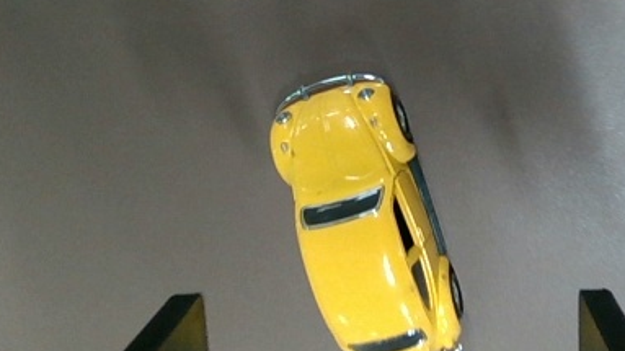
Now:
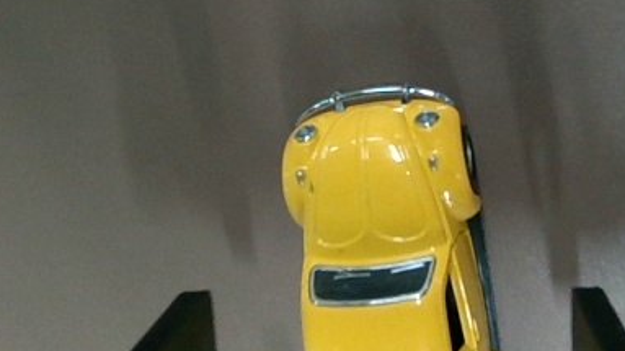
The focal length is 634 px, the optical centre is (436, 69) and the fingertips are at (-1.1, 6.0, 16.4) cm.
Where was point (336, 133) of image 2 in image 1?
[305, 114]
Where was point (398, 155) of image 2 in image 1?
[350, 123]
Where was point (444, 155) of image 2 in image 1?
[381, 117]
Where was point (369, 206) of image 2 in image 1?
[334, 160]
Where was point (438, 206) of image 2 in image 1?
[381, 152]
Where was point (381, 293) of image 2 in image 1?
[349, 214]
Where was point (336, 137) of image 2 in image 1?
[305, 117]
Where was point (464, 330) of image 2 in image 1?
[413, 234]
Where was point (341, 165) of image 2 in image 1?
[311, 136]
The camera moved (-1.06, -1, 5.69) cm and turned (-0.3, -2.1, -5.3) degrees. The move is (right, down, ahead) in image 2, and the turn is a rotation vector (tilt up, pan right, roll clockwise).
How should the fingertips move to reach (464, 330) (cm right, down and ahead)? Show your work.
Same point in image 1: (413, 234)
Lens distortion: small
Without the rotation = (413, 234) rotated by (0.3, 2.1, 5.3) degrees = (421, 229)
Disparity in y = 229 - 330 = -101 px
Pixels from centre = 229 - 69 = 160 px
Depth = (focal length * move down - pixels from centre * move ahead) / disparity = (634 * (-1) - 160 * 5.69) / (-101) = (-634 - 910.4) / (-101) = -1544.4 / (-101) = 15.3 cm
Right of the camera = (x - centre x) * depth / focal length = (464 - 436) * 15.3 / 634 = 0.7 cm
Down from the camera = (y - centre y) * depth / focal length = (330 - 69) * 15.3 / 634 = 6.3 cm
Offset = (right, down, depth) - fingertips = (0.7, 6.3, 15.3) - (-1.1, 6.0, 16.4) = (1.8, 0.3, -1.1) cm
If I closed now, would that point be between the fingertips? yes
